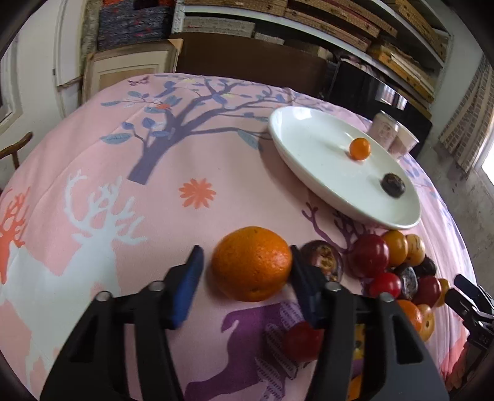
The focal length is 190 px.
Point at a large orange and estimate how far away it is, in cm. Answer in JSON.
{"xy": [252, 263], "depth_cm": 9.2}
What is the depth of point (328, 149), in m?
0.27
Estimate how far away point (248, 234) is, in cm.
10.2
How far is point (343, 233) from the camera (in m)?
0.17
